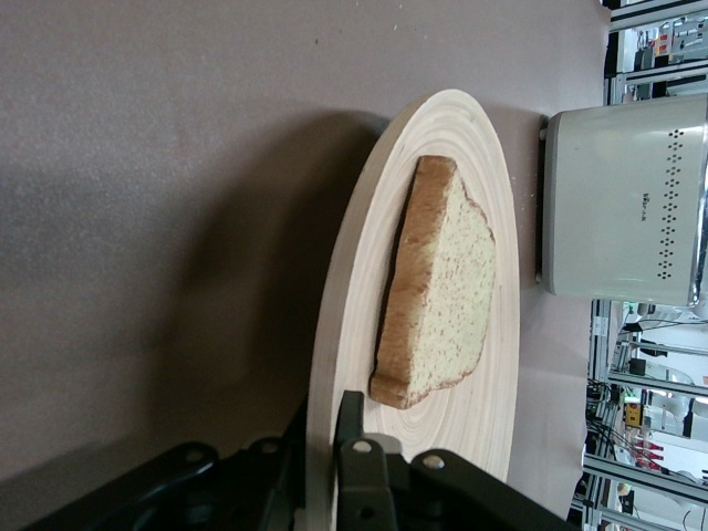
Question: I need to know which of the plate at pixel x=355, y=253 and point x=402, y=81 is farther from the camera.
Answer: point x=402, y=81

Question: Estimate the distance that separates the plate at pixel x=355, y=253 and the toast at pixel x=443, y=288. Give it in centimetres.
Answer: 8.0

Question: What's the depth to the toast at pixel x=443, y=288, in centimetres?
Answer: 20.3

